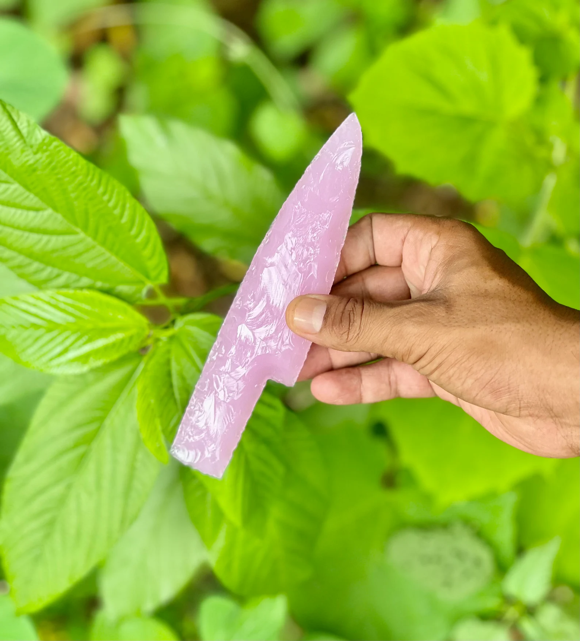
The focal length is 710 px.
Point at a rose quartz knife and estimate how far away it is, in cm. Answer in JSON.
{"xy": [268, 301], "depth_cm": 31.2}
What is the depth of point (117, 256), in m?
0.312
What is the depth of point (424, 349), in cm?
29.4
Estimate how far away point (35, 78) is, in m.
0.401
